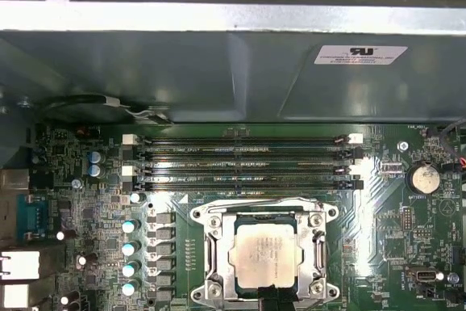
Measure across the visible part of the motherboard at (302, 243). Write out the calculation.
Physical span ~ 30.8 cm
Edge pixels: (11, 246), (462, 242)
Span in pixels = sqrt((462 - 11)**2 + (246 - 242)**2) = 451 px
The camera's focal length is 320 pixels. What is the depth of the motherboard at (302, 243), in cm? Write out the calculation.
Depth = focal length * physical span / span in pixels = 320 * 30.8 / 451 = 21.9 cm
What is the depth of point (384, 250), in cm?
22.9
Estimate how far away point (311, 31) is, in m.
0.077
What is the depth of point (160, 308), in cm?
22.1
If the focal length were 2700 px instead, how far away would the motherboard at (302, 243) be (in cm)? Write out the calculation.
Depth = focal length * physical span / span in pixels = 2700 * 30.8 / 451 = 184.4 cm
